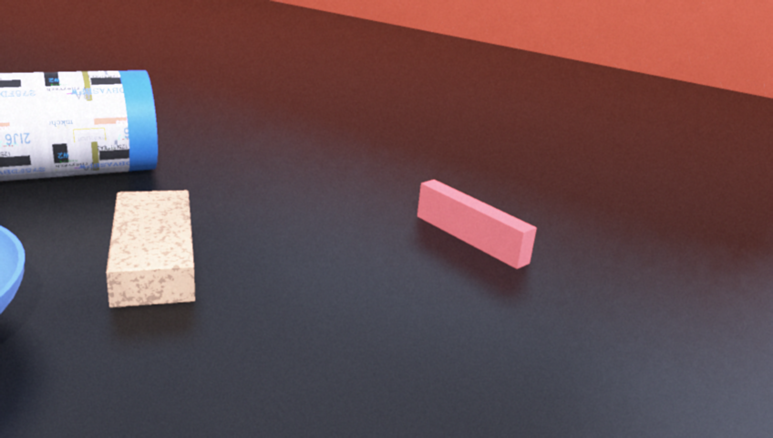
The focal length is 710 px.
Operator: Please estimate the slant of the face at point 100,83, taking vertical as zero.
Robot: 66°
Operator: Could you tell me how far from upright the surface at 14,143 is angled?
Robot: 1°
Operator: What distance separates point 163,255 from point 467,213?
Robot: 6.1 inches
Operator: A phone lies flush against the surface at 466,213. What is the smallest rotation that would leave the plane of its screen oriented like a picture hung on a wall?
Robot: 0°
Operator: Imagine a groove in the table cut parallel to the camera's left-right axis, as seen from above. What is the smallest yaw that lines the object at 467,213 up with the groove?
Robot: 48°
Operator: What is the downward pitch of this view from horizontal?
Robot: 25°
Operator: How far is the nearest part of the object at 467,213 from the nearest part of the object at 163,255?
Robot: 4.8 inches
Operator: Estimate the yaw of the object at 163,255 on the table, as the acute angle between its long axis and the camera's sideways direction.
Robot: 74°
